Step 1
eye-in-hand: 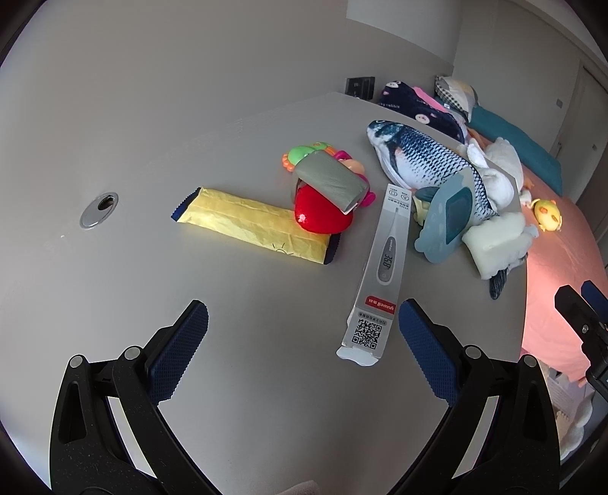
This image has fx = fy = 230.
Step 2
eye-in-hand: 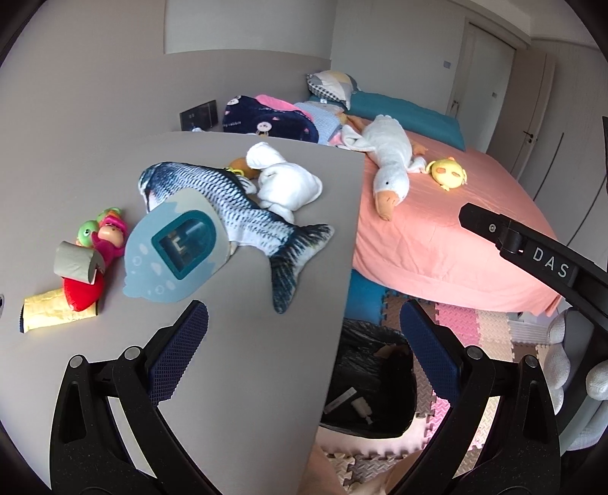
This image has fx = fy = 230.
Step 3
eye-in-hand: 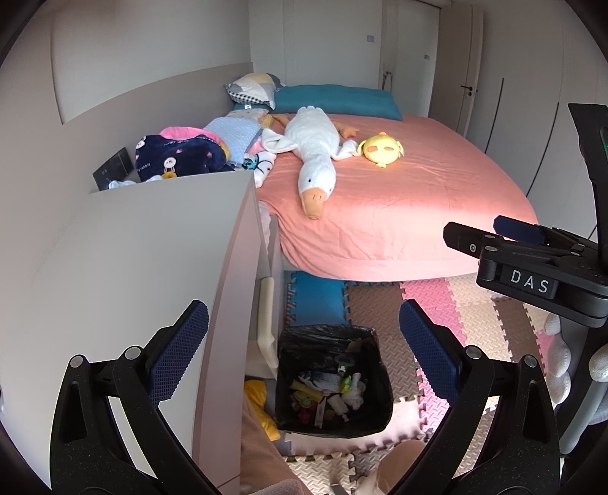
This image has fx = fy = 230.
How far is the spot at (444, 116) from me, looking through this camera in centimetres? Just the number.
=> 233.6
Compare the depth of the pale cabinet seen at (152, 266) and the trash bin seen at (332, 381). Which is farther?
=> trash bin
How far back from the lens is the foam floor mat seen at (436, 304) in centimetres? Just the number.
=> 100.7
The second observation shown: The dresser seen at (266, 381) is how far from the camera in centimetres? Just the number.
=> 14.4
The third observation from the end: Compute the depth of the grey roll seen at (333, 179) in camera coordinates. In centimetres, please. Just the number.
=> 17.1
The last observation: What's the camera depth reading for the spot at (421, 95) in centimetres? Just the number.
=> 326.0
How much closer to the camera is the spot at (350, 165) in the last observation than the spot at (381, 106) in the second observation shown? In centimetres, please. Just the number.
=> 59.9
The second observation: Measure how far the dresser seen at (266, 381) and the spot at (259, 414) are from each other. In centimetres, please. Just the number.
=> 2.6
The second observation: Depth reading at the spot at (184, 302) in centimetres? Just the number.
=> 17.9
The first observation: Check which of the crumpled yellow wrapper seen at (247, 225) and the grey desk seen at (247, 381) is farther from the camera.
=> crumpled yellow wrapper
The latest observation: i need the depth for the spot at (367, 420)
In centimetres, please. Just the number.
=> 59.9
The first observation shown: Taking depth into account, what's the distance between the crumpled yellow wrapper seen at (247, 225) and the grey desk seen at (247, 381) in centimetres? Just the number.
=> 11.9
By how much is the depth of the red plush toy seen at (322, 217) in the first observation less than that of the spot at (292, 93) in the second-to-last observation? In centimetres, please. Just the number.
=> 114.0
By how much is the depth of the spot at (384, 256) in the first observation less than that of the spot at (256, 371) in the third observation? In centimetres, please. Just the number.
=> 56.3
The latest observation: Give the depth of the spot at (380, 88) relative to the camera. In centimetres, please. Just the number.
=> 244.4
